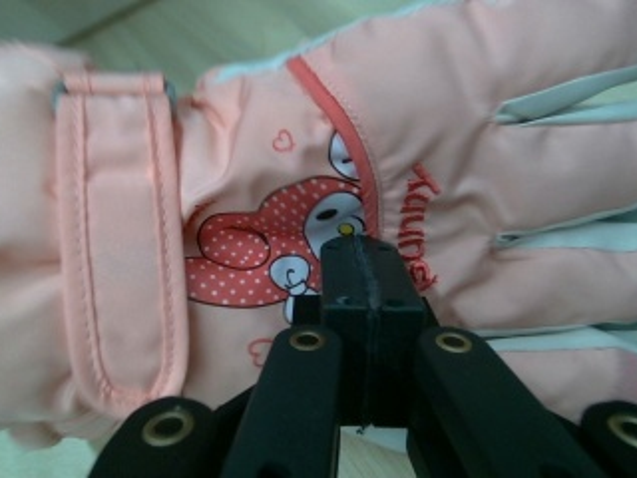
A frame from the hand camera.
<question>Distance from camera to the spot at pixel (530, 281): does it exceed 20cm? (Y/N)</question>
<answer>N</answer>
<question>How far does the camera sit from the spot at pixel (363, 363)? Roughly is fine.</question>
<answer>8cm or so.</answer>
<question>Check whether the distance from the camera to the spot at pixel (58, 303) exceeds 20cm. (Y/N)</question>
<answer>N</answer>
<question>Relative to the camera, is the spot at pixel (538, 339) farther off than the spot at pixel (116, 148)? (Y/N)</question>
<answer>Y</answer>
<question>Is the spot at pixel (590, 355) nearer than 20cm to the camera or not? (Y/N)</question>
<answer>Y</answer>
